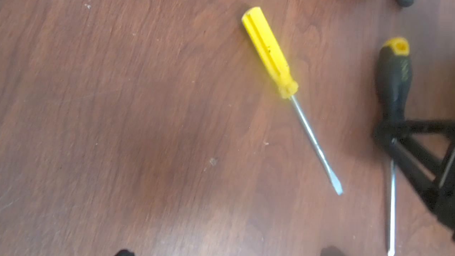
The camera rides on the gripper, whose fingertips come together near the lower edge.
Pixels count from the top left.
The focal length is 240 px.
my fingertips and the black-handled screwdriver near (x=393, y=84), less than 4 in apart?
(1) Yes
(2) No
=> (2)
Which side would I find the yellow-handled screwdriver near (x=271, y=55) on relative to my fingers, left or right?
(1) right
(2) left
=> (1)
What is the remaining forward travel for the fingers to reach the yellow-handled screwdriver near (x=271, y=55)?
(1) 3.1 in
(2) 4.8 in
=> (2)
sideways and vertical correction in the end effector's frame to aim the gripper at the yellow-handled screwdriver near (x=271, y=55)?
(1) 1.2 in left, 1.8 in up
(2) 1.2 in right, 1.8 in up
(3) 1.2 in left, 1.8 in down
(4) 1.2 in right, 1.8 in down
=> (2)
